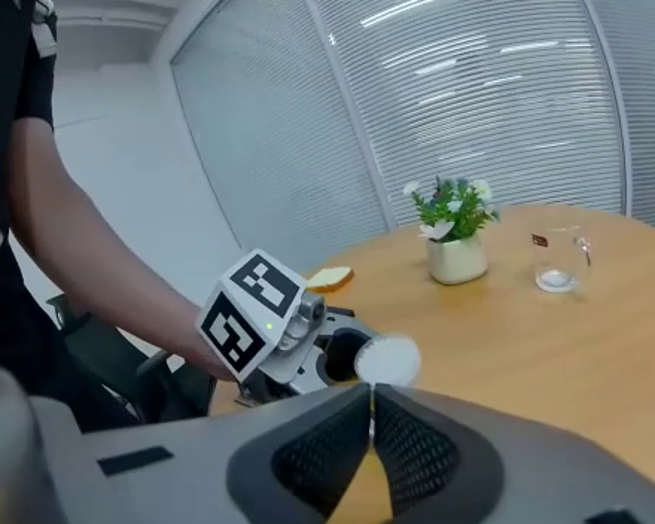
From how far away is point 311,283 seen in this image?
622 mm

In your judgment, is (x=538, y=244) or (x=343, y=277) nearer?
(x=538, y=244)

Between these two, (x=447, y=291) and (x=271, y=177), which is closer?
(x=447, y=291)

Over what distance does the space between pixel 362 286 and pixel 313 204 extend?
78.7 cm

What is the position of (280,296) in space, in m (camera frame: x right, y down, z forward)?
(-0.040, 0.029, 0.191)

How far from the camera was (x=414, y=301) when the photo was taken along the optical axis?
363 millimetres

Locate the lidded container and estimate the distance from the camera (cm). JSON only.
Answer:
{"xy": [387, 362], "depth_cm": 17.1}

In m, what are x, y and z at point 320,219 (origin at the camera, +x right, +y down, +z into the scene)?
(-0.038, -0.226, 1.208)

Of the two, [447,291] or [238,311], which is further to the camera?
[447,291]

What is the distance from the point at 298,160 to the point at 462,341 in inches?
44.65

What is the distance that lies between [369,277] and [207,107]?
1530mm

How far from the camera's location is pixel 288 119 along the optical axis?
106.3 centimetres

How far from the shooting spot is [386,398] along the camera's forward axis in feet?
0.276

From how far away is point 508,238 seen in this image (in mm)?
414

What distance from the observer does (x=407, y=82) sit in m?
0.742

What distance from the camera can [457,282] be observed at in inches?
13.53

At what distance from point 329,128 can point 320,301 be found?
1.012m

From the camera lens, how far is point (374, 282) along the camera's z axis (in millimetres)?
507
